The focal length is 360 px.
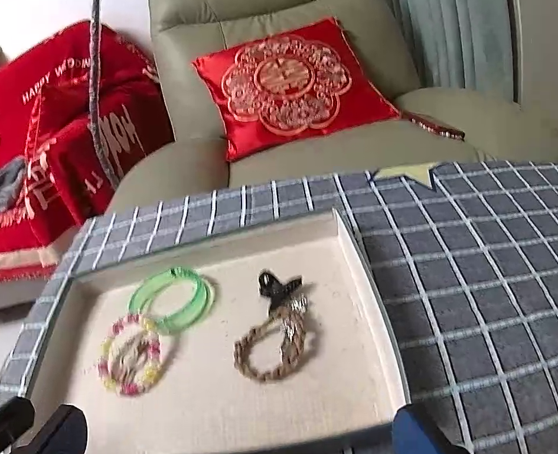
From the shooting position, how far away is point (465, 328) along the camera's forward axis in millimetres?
244

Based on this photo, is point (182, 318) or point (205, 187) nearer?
point (182, 318)

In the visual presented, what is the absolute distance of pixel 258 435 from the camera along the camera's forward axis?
8.12 inches

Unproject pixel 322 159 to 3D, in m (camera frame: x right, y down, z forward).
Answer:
(0.085, -0.132, 0.702)

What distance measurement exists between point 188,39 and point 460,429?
3.706ft

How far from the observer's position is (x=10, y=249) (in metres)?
0.900

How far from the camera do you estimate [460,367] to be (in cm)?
21.9

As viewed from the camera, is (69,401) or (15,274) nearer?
(69,401)

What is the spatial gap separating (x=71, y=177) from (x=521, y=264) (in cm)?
90.2

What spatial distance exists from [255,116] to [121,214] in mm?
437

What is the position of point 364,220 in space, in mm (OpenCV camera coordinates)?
(87, -8, 370)

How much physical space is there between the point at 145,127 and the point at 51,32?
0.843m

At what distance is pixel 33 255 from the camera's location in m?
0.902

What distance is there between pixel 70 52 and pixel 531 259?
1590mm

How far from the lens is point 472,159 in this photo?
59.1cm

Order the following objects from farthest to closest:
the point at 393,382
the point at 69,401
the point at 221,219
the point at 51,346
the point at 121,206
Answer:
the point at 121,206 > the point at 221,219 > the point at 51,346 > the point at 69,401 > the point at 393,382

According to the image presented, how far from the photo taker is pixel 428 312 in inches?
10.36

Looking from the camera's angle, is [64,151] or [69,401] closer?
[69,401]

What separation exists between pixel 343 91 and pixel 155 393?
77.1cm

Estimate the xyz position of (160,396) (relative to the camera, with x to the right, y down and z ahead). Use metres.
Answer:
(-0.089, 0.126, 0.242)

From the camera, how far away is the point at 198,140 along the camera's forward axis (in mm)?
915

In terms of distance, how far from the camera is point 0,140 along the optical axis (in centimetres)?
127.9

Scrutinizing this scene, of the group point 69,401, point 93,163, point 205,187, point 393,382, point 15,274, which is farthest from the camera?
point 15,274
